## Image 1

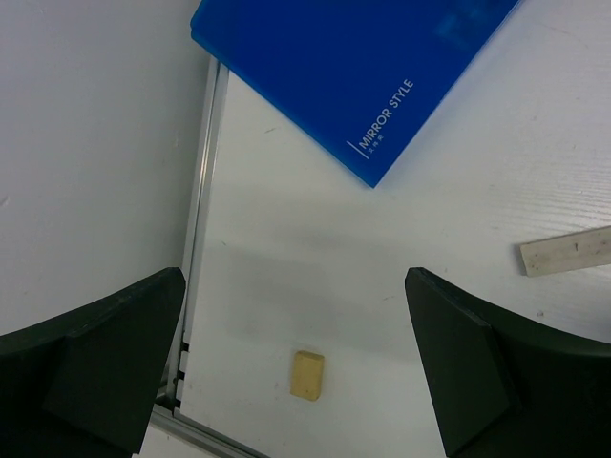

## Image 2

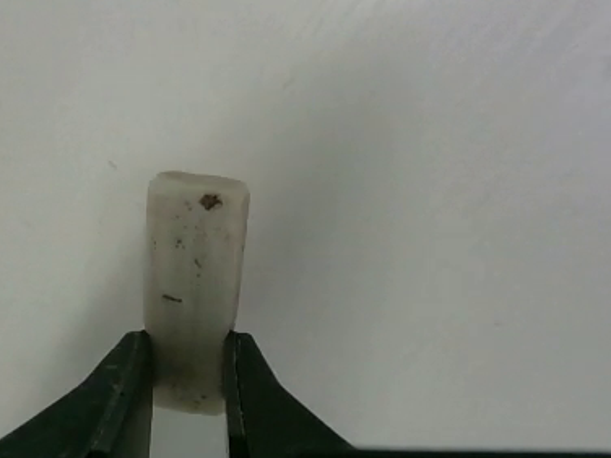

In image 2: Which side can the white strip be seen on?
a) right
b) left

b

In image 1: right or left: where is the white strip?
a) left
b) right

b

